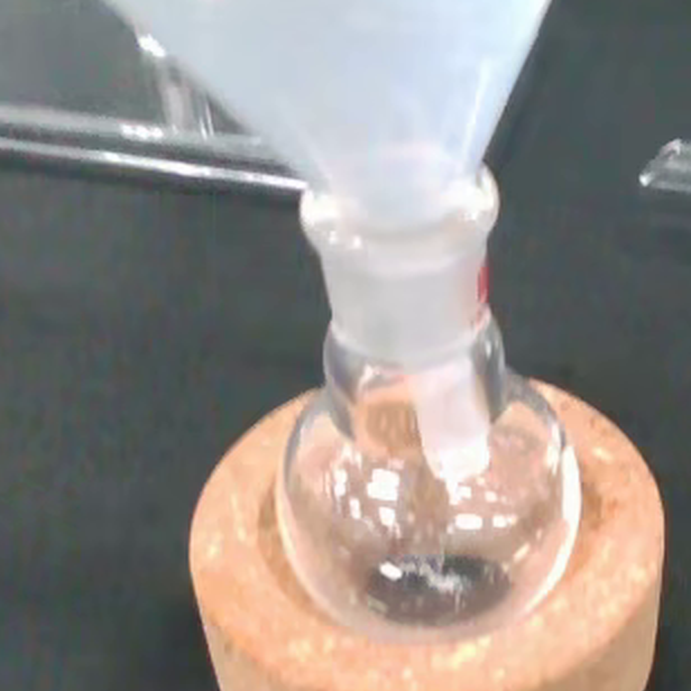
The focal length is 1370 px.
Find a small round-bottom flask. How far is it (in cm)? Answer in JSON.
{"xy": [429, 490], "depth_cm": 20.5}
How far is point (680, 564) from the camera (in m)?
0.259
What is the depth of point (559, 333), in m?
0.310
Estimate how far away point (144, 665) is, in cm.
24.1
